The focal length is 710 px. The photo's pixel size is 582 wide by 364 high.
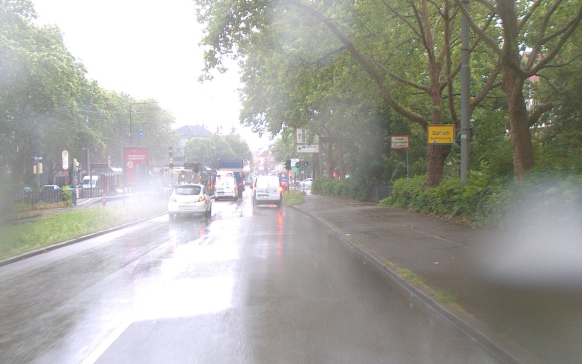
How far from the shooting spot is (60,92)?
65680 millimetres

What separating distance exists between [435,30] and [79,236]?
19731 millimetres

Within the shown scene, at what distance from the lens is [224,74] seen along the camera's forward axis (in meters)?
31.5

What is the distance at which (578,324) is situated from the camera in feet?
23.1

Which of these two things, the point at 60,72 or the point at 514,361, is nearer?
the point at 514,361

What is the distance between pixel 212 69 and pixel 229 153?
49191 mm

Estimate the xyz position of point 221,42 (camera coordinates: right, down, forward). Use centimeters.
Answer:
(-296, -570, 3031)

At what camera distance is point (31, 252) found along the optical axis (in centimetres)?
1524

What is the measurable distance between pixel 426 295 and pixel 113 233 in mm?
14543

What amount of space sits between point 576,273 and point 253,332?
222 inches

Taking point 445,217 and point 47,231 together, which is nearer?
point 47,231

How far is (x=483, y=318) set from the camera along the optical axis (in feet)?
25.3

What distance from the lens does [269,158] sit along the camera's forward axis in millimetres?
56601

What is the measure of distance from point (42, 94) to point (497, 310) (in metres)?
61.5

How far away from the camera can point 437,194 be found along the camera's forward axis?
88.8ft

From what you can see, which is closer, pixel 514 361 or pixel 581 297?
pixel 514 361

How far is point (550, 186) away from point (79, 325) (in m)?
11.9

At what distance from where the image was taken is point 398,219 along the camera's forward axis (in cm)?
2539

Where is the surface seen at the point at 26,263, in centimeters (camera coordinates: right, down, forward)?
(-519, 151, 1388)

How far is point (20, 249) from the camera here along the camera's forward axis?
50.0 ft

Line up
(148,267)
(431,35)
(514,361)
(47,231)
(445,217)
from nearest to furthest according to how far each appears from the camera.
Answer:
(514,361) < (47,231) < (445,217) < (431,35) < (148,267)

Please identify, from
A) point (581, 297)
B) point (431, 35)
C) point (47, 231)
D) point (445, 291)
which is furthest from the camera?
point (431, 35)

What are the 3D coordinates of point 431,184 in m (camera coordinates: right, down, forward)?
(6.12, 0.12, 30.67)
